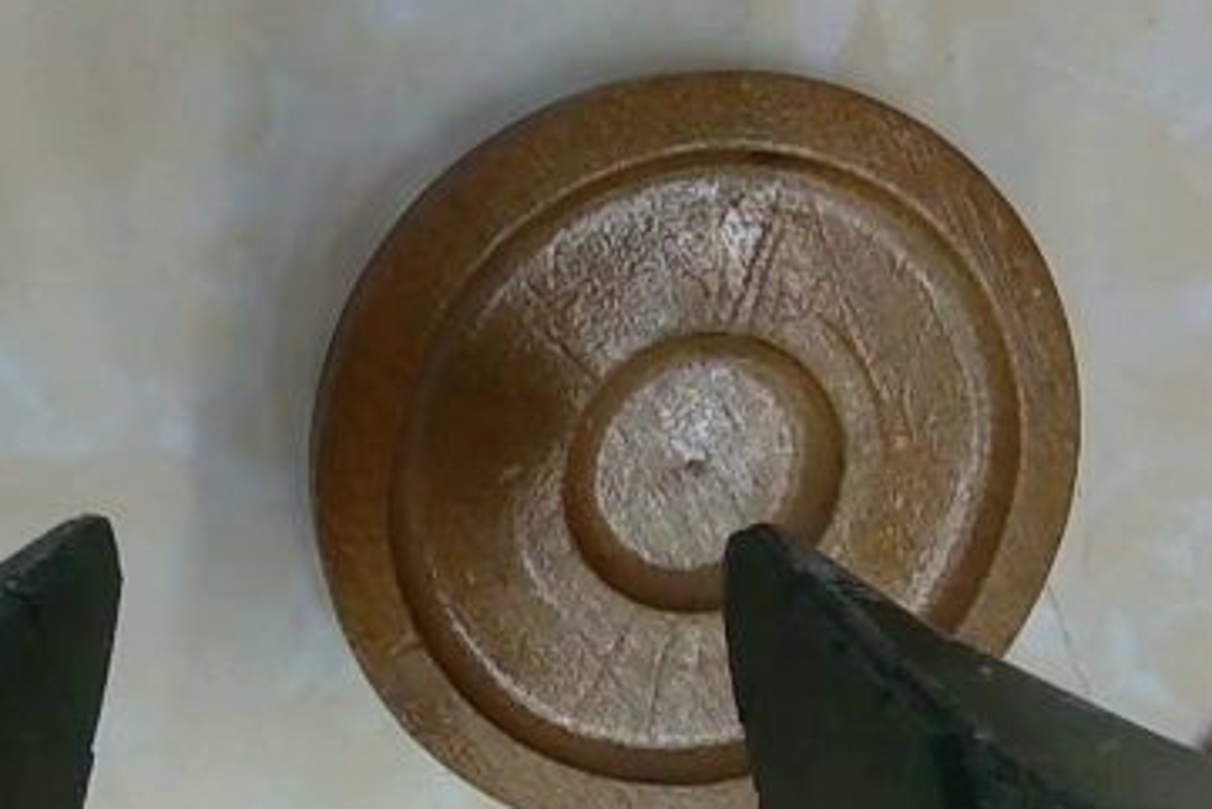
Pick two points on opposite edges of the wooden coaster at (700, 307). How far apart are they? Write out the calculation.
Physical size ≈ 10.9 cm
Edge pixels: (362, 662), (1012, 209)
Apparent size = sqrt((1012 - 362)^2 + (662 - 209)^2) = 792 px
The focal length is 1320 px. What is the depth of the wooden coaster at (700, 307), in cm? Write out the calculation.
Distance from the camera = focal length * physical size / apparent size = 1320 * 10.9 / 792 = 18.2 cm
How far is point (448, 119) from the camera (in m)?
0.17
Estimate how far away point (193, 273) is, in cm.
17.3
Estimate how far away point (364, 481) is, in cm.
17.5
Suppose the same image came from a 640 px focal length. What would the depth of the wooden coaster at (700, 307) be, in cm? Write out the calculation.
Distance from the camera = focal length * physical size / apparent size = 640 * 10.9 / 792 = 8.8 cm
